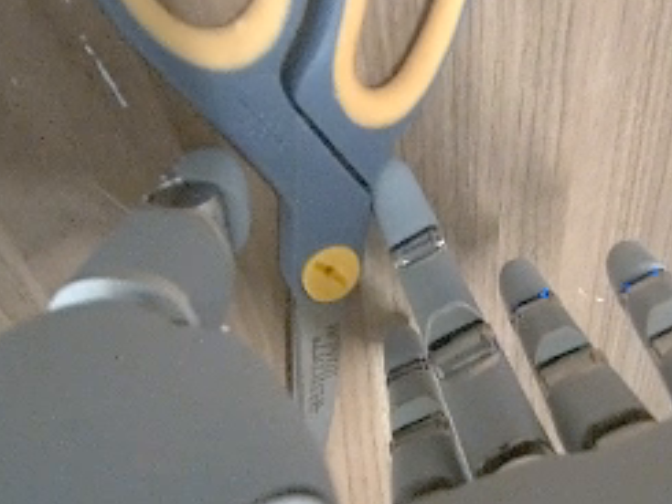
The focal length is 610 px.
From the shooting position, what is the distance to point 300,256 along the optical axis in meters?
0.17

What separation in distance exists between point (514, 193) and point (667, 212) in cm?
10.0

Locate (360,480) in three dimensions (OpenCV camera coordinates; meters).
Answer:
(0.011, 0.090, 0.254)

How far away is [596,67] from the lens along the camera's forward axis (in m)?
0.19

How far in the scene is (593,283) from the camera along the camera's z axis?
10.16 inches

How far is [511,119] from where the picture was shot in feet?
0.62

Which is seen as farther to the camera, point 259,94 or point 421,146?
point 421,146

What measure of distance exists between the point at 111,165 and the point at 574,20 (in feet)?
0.44

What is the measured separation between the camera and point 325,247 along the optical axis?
0.17 m

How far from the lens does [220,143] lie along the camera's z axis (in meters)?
0.15

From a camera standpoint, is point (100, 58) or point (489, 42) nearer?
point (100, 58)

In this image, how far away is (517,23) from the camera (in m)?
0.17

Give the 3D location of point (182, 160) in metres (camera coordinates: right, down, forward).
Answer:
(-0.034, -0.018, 0.149)

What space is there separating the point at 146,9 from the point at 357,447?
166 millimetres

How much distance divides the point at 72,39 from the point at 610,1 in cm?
14.7

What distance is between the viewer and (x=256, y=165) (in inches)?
6.03

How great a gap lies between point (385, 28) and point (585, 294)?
0.526 ft

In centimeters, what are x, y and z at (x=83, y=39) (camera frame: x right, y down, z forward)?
(-4.7, -3.7, 13.1)

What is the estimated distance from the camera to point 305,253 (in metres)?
0.17
